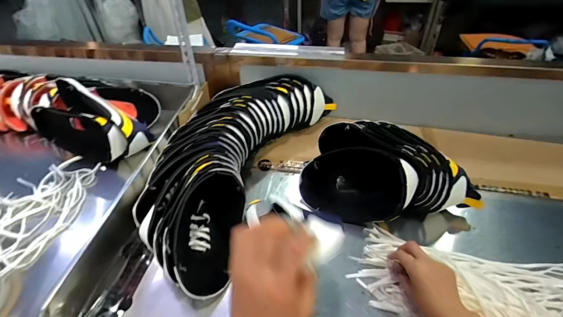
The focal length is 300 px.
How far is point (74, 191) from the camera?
0.699m

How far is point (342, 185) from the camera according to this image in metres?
0.718

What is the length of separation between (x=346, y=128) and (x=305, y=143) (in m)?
0.202

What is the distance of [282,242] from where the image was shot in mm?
270

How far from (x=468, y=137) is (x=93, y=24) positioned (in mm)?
2704

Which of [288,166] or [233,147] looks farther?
[288,166]

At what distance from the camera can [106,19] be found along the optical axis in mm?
2324

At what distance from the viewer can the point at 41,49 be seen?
102.4cm

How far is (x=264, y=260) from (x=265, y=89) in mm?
547

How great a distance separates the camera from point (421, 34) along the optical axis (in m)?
2.405

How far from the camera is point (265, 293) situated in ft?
0.839

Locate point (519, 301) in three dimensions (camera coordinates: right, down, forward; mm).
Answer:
(369, 222, 471)

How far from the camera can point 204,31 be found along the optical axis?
224.0 cm

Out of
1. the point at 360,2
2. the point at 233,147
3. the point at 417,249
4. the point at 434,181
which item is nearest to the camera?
the point at 417,249

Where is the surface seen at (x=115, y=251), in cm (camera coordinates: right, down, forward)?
(-31.2, 17.5, 57.0)

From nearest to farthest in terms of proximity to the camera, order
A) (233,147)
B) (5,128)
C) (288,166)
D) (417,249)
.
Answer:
(417,249) → (233,147) → (288,166) → (5,128)

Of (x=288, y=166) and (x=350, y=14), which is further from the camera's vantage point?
(x=350, y=14)

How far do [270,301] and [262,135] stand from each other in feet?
1.657

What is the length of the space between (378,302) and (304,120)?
1.512ft

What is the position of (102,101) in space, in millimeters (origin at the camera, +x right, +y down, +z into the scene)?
(-421, -134, 715)

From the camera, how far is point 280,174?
0.729 metres

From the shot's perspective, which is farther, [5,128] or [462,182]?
[5,128]

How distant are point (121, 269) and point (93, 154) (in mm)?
365
